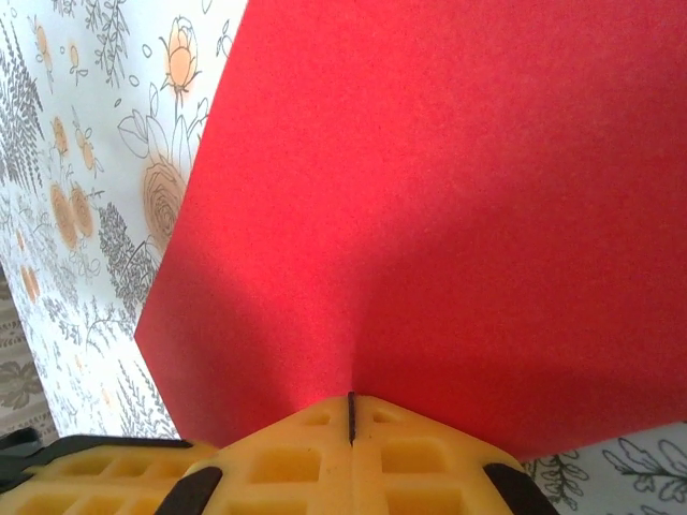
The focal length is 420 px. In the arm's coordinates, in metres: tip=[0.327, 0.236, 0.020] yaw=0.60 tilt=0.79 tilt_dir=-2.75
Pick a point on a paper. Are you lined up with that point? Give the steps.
Paper: pixel (451, 193)
Going straight down, the gripper lands at: (372, 402)
Offset right in the picture ≈ 0.019 m
Offset up in the picture ≈ 0.050 m
Picture right, in the arm's axes = (cos(yaw), sin(yaw)) = (cos(0.60), sin(0.60)) = (0.825, 0.565)
Picture up, in the arm's axes = (-sin(yaw), cos(yaw)) = (-0.565, 0.825)
Move = offset right * picture right + offset up * picture up = 0.019 * (0.825, 0.565) + 0.050 * (-0.565, 0.825) = (-0.013, 0.052) m
Target = tip + move = (0.327, 0.236) + (-0.013, 0.052) = (0.314, 0.288) m
Distance to move = sqrt((-0.013)^2 + 0.052^2) = 0.054 m
Lined up (within 0.02 m)? 0.054 >= 0.02, so no
